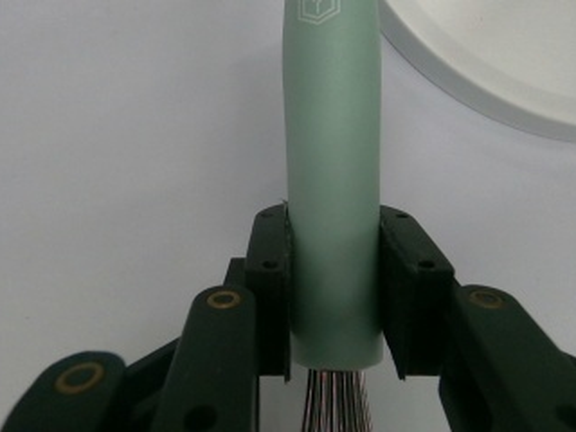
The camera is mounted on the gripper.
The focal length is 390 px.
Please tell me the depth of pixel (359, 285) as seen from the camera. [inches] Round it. Depth: 3 inches.
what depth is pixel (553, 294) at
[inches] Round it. The camera is 6 inches from pixel (553, 294).
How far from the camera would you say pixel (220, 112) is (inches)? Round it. Somewhere near 6 inches.
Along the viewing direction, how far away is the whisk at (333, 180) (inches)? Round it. Roughly 3 inches from the viewpoint.
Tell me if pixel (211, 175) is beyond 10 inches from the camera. No.
